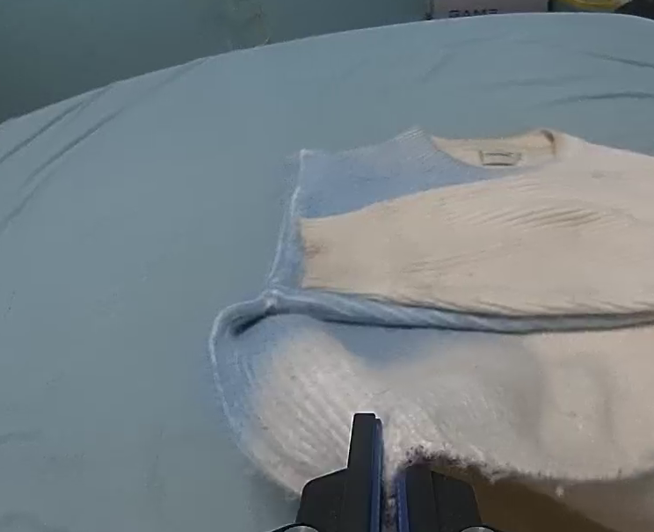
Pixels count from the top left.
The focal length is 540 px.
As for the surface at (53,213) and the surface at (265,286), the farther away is the surface at (53,213).
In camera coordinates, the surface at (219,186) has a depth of 582 millimetres.
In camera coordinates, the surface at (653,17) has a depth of 1099 millimetres.
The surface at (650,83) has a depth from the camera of 692 millimetres.
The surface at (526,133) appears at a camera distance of 604 millimetres.
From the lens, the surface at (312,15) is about 1648 millimetres away.
